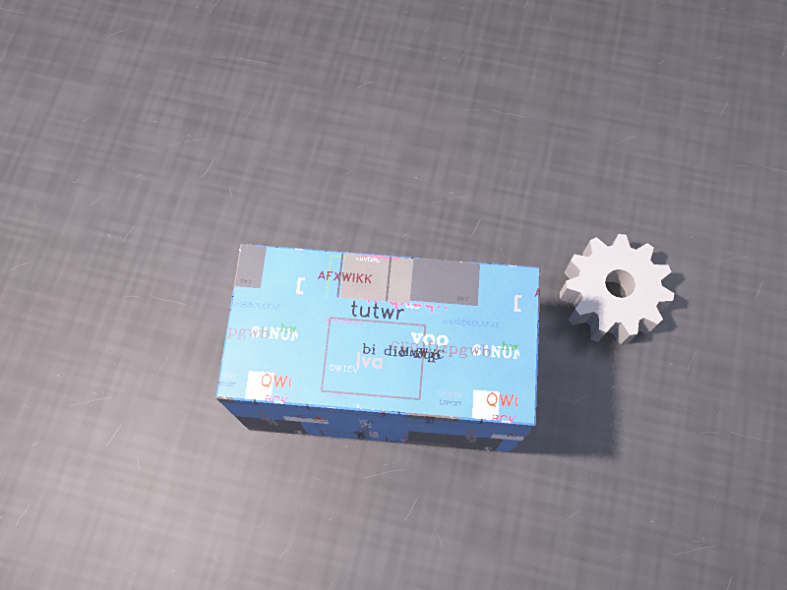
[request] Using depth, how far is the gear @ <622, 272> from the box @ <383, 348>, in millimetres? Tell me briefly.
[reply] roughly 147 mm
[request] nearer the camera? the box @ <383, 348> or the gear @ <622, 272>
Tell me briefly.
[reply] Pretty sure it's the box.
[request] distance camera the spot at <583, 526>
Use millimetres. Tell me briefly.
[reply] Around 388 mm.
[request] Which is nearer to the camera, would you say: the spot at <513, 422> or the spot at <756, 86>? Tell me briefly.
[reply] It's the spot at <513, 422>.
[request] What's the z-distance of the spot at <500, 223> from the camera, in millimetres? Tell me briefly.
[reply] Around 439 mm.
